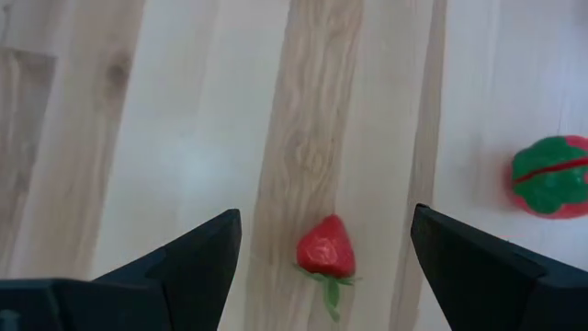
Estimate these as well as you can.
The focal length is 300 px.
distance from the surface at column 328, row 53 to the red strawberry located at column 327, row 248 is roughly 114 millimetres
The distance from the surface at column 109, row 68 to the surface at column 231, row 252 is 147 millimetres.
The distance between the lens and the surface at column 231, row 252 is 94 millimetres.
